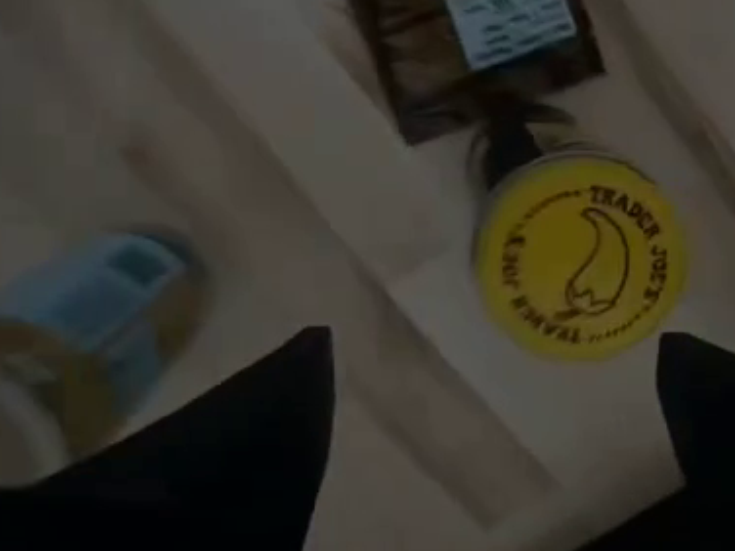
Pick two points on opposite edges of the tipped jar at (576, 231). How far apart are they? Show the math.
True size ~ 4.6 cm
Edges: (476, 235), (681, 227)
Size in the image = sqrt((681 - 476)**2 + (235 - 227)**2) = 205 px
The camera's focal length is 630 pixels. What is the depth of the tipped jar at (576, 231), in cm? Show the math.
Depth = focal length * true size / size in the image = 630 * 4.6 / 205 = 14.1 cm
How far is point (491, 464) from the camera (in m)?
0.29
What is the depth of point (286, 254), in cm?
26.2
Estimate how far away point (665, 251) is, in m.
0.14
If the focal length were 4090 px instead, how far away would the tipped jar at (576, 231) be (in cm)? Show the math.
Depth = focal length * true size / size in the image = 4090 * 4.6 / 205 = 91.8 cm
